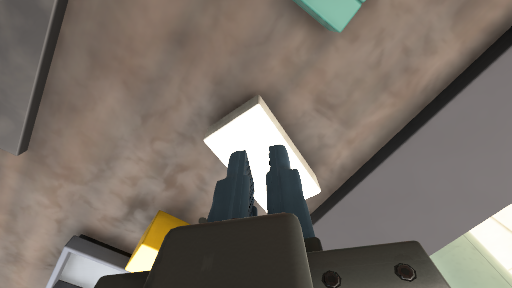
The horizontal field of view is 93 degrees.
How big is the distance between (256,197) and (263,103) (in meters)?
0.093

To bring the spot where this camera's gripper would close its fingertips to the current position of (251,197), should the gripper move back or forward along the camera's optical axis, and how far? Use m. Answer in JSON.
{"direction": "back", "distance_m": 0.019}

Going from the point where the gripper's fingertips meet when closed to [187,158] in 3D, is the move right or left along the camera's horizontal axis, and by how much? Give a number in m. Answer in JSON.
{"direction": "left", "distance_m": 0.075}

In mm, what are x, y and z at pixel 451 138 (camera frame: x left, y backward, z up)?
(-177, -219, 5)

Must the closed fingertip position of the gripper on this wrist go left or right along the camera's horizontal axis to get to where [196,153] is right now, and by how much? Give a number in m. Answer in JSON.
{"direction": "left", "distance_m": 0.065}

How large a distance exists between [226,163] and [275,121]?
59 mm

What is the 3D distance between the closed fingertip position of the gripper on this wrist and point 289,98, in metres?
0.090

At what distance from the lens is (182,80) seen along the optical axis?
21.5cm

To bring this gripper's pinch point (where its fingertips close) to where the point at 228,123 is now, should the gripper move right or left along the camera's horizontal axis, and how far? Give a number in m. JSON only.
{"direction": "left", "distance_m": 0.027}

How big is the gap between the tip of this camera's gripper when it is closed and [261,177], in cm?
7.4

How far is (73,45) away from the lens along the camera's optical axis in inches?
7.99

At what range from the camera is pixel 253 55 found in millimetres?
205

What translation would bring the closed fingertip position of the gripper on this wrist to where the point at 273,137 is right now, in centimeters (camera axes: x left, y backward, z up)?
(-1.2, -5.2, 2.0)

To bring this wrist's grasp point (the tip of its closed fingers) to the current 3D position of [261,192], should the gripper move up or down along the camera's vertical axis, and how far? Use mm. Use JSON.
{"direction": "down", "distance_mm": 33}

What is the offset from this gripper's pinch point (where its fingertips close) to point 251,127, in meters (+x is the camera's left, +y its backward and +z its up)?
(0.007, -0.048, 0.028)

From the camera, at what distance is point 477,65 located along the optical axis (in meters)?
0.199

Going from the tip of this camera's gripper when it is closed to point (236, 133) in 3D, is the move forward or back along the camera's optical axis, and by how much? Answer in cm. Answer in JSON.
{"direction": "forward", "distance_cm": 5.1}

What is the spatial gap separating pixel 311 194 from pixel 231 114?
11.0cm

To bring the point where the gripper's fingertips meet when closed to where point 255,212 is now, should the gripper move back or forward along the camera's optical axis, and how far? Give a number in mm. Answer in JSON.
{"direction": "back", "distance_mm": 23}

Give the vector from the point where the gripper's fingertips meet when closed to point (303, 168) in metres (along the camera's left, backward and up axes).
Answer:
(-0.041, -0.067, -0.008)
